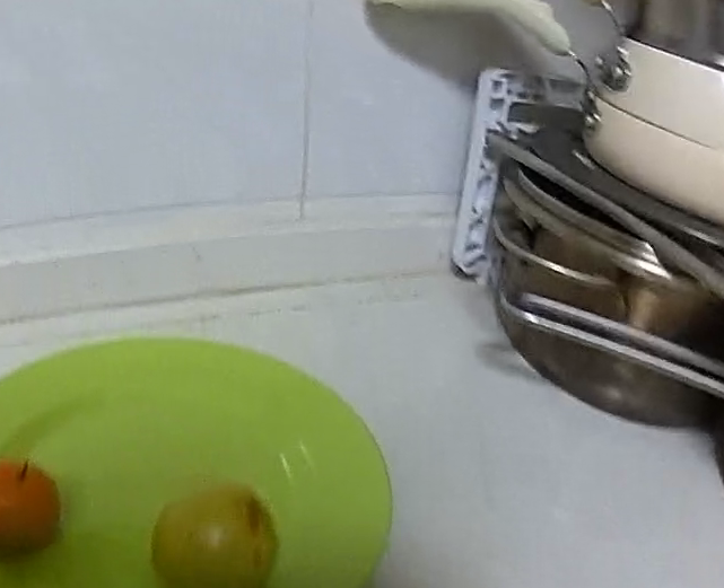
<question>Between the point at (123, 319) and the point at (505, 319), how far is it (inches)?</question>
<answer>10.4 in or so.</answer>
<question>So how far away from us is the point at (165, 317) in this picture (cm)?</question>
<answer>It's roughly 44.6 cm from the lens.</answer>
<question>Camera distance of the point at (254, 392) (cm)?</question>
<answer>Looks like 36.5 cm.</answer>
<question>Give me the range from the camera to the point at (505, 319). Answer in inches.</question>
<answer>Roughly 19.3 in.</answer>
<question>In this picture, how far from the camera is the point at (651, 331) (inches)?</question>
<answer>15.2 in, roughly.</answer>
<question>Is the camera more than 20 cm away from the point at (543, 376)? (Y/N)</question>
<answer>Y.</answer>
